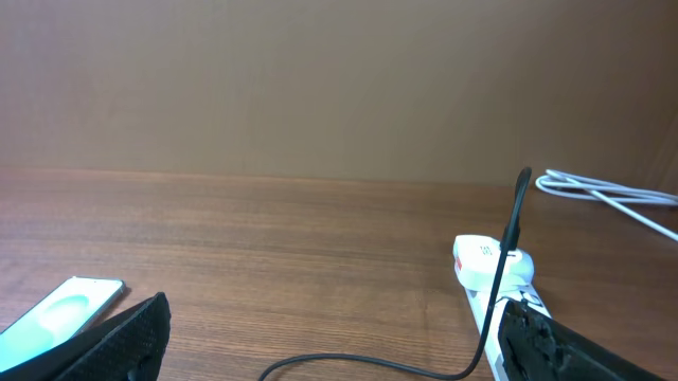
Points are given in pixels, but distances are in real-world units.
Give an estimate of the distance between the point at 67,163 and the point at 175,174. A rough figure will do.
0.23 m
Calculate the distance from the point at 513,129 to the point at 367,16. A rough figure will do.
0.30 m
Estimate depth: the point at 367,16. A rough figure will do.
0.52 m
So how far away from us is the point at 640,231 in this picture? A rough figure will do.
0.48 m
